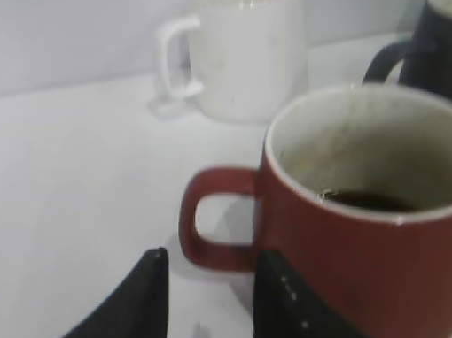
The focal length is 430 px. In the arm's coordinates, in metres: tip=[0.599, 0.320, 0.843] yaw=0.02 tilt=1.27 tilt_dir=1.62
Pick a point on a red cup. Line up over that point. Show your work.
Red cup: at (361, 269)
Spot straight below the gripper: below the picture
Error right in the picture ≈ 0.046 m
Error up in the picture ≈ 0.014 m
Picture right, in the arm's axes = (cos(yaw), sin(yaw)) = (cos(0.02), sin(0.02)) = (1.000, 0.020)
Picture up, in the arm's axes = (-sin(yaw), cos(yaw)) = (-0.020, 1.000)
Move = error right × picture right + error up × picture up = 0.046 × (1.000, 0.020) + 0.014 × (-0.020, 1.000) = (0.046, 0.015) m
Target = tip + move = (0.599, 0.320) + (0.046, 0.015) = (0.645, 0.335) m
Length of the move = √(0.046² + 0.015²) = 0.048 m
Lined up before moving (within 0.02 m)? 0.048 ≥ 0.02, so no
